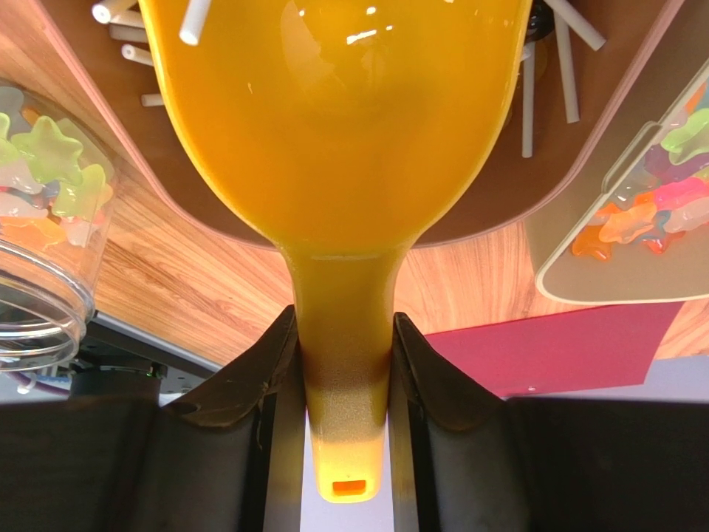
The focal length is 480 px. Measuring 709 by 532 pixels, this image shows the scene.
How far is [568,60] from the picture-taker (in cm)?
11.0

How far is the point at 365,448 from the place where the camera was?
11.9 cm

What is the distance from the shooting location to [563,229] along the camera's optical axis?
0.14 metres

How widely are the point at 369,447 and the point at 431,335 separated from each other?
0.26 m

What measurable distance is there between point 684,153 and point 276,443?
0.501 ft

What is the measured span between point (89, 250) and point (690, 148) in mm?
207

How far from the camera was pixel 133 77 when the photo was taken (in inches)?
4.21

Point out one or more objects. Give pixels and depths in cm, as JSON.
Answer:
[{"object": "smooth yellow scoop", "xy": [340, 134], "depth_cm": 8.4}]

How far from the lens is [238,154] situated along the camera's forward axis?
0.274 ft

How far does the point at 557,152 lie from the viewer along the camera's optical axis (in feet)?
0.39

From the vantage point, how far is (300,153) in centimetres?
8.5

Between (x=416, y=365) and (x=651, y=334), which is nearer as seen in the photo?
(x=416, y=365)

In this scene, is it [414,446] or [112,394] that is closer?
[414,446]

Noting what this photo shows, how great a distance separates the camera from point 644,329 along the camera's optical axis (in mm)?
369

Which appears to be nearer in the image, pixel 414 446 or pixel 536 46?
pixel 414 446

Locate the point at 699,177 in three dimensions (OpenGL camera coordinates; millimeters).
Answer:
(122, 31, -168)

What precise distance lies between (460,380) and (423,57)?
0.190 feet

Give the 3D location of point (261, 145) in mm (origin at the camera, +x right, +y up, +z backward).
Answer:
(-16, 21, -84)
